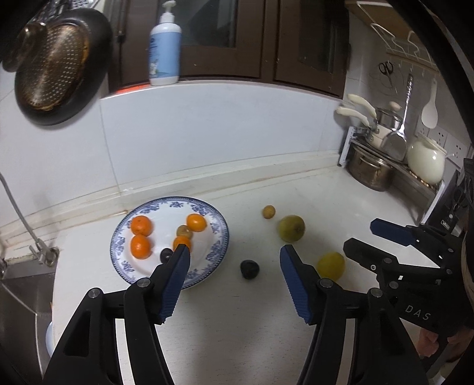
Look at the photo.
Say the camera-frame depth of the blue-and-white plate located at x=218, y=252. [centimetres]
Roughly 27.7 centimetres

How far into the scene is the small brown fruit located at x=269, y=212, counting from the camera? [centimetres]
Roughly 35.2 centimetres

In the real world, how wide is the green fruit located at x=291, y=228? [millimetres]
Roughly 49 millimetres

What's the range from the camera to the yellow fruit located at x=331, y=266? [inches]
Roughly 9.0 inches

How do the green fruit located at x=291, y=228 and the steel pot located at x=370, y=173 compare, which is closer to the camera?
The green fruit

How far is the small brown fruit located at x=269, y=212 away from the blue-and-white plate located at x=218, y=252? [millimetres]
Roughly 133 millimetres

